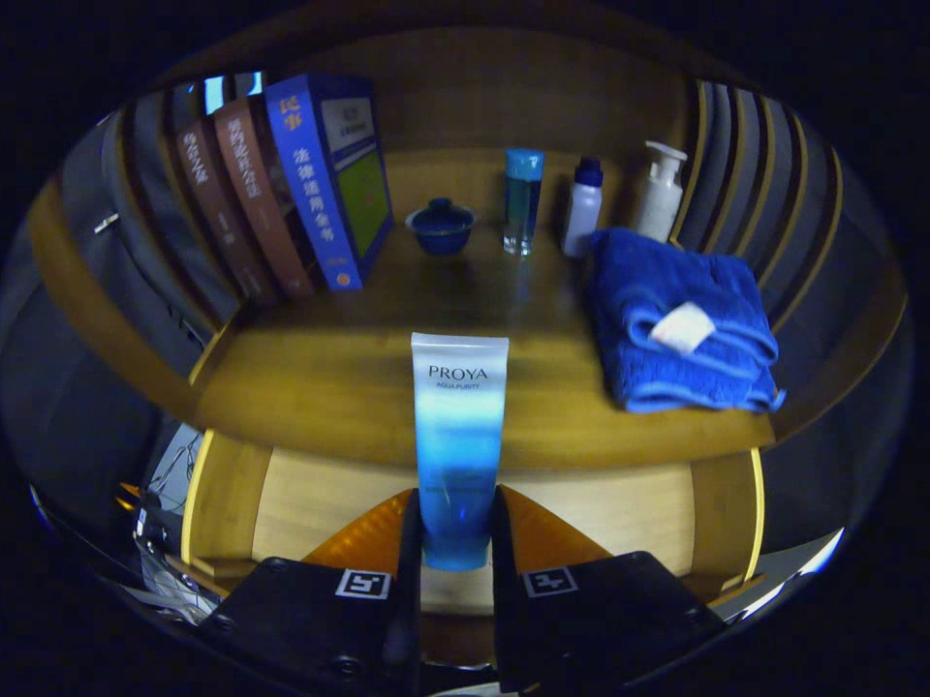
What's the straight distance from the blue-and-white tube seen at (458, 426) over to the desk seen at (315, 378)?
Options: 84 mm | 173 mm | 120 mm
173 mm
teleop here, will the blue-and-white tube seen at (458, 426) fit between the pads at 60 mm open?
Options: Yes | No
Yes
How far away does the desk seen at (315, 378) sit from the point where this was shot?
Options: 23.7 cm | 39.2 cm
23.7 cm
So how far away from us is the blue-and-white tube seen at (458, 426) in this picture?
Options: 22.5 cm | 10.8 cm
10.8 cm
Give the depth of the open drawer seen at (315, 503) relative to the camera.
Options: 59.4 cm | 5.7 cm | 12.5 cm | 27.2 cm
27.2 cm
